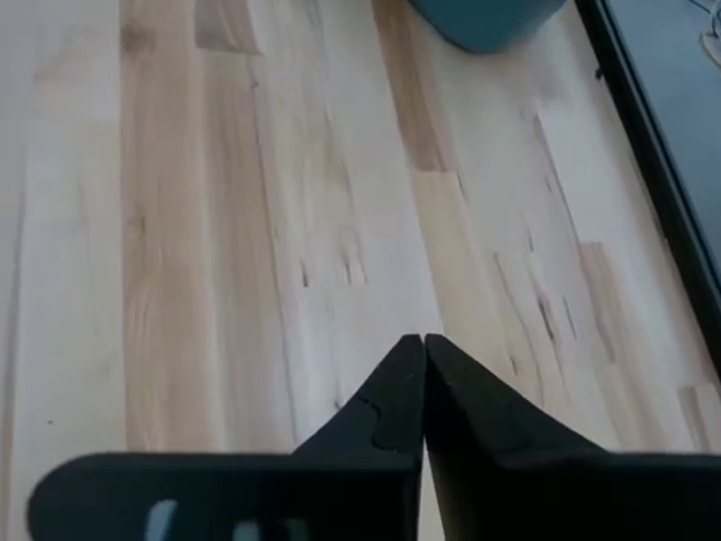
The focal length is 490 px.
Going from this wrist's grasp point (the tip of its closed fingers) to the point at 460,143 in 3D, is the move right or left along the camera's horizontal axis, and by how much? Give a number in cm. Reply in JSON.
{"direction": "right", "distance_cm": 6.0}

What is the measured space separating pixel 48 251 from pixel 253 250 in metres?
0.100

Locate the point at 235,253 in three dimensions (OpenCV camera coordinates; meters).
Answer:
(-0.070, -0.010, 0.275)

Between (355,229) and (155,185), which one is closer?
(155,185)

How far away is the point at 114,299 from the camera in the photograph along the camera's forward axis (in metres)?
0.246

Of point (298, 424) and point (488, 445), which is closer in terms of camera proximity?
point (488, 445)

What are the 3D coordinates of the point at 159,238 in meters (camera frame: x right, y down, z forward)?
(-0.107, -0.017, 0.264)

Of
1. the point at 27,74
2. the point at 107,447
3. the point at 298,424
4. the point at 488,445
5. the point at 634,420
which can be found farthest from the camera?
the point at 634,420

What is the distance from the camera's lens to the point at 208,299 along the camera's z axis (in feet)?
0.855

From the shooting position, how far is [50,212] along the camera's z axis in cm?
25.1

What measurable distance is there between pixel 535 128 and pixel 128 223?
0.312 m

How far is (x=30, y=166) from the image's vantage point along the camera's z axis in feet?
0.841

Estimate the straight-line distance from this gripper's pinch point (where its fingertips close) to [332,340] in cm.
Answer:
17.0

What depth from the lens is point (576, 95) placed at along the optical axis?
42.9cm

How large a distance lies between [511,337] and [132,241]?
0.764 ft

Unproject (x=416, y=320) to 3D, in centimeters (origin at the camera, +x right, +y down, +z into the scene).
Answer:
(3.5, 3.1, 29.6)

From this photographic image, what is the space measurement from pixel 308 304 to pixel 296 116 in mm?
129

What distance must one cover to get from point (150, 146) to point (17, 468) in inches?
6.81

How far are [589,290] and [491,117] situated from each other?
15.3 cm

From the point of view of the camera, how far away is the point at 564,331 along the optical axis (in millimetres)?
329

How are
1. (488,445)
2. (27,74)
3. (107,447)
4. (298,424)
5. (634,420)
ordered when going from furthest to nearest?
1. (634,420)
2. (27,74)
3. (298,424)
4. (107,447)
5. (488,445)

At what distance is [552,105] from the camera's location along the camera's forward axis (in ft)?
1.354

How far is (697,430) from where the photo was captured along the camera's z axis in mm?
334

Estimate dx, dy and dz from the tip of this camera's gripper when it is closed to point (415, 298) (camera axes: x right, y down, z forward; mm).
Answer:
(20, -2, 192)

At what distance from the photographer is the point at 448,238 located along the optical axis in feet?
1.069

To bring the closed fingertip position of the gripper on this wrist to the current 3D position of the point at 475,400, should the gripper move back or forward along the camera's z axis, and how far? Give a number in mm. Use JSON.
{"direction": "back", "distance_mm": 36}

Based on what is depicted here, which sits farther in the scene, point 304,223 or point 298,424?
point 304,223
